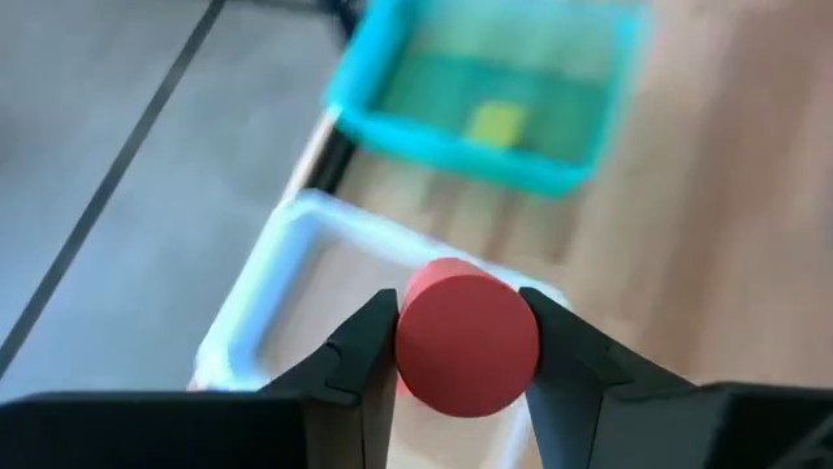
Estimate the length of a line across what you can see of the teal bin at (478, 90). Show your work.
Real span ≈ 18.6 cm
Opposite edges: (352, 40), (621, 108)
Span in pixels = √((621 - 352)² + (108 - 40)²) = 277 px
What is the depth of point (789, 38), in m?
0.304
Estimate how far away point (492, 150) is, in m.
0.256
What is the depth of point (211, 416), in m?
0.035
